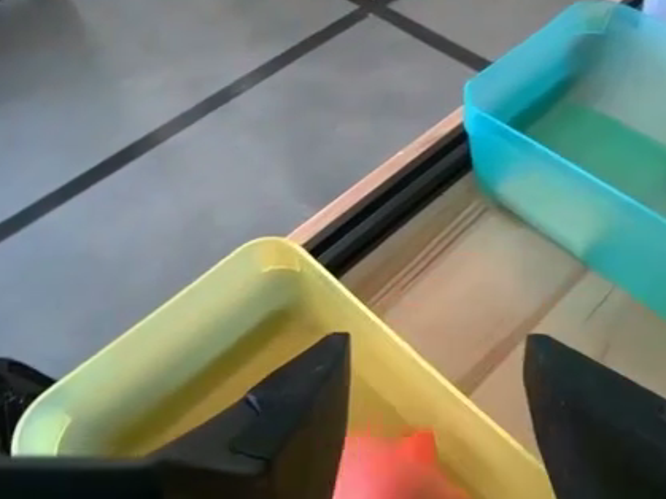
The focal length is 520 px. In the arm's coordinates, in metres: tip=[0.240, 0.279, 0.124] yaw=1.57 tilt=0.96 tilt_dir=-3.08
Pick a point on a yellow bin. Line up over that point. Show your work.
Yellow bin: pixel (263, 305)
Going straight down, the gripper lands at: (450, 484)
Error right in the picture ≈ -0.087 m
Error up in the picture ≈ 0.083 m
Picture right, in the arm's axes = (cos(yaw), sin(yaw)) = (cos(1.57), sin(1.57)) = (0.001, 1.000)
Picture up, in the arm's axes = (-sin(yaw), cos(yaw)) = (-1.000, 0.001)
Move = error right × picture right + error up × picture up = -0.087 × (0.001, 1.000) + 0.083 × (-1.000, 0.001) = (-0.083, -0.087) m
Goal = tip + move = (0.240, 0.279) + (-0.083, -0.087) = (0.157, 0.192) m
Length of the move = √((-0.083)² + (-0.087)²) = 0.120 m
Lined up before the move (within 0.02 m)? 0.120 ≥ 0.02, so no
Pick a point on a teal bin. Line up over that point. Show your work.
Teal bin: pixel (598, 100)
Going straight down, the gripper lands at: (450, 484)
Error right in the picture ≈ 0.113 m
Error up in the picture ≈ 0.244 m
Picture right, in the arm's axes = (cos(yaw), sin(yaw)) = (cos(1.57), sin(1.57)) = (0.001, 1.000)
Picture up, in the arm's axes = (-sin(yaw), cos(yaw)) = (-1.000, 0.001)
Move = error right × picture right + error up × picture up = 0.113 × (0.001, 1.000) + 0.244 × (-1.000, 0.001) = (-0.244, 0.113) m
Goal = tip + move = (0.240, 0.279) + (-0.244, 0.113) = (-0.004, 0.392) m
Length of the move = √((-0.244)² + 0.113²) = 0.269 m
Lined up before the move (within 0.02 m)? 0.269 ≥ 0.02, so no
